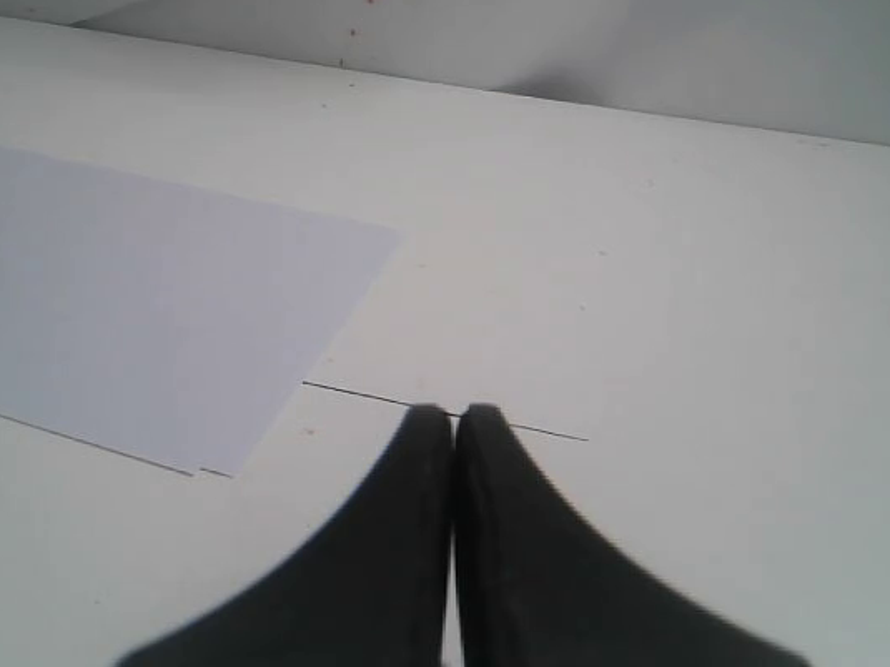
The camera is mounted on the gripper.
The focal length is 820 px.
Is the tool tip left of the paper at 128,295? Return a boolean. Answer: false
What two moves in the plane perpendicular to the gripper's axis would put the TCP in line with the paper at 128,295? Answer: 6.5 in left; 3.5 in down
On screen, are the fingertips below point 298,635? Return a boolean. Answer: false
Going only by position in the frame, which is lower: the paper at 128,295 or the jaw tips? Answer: the jaw tips
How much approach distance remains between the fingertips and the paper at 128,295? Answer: about 12.2 in
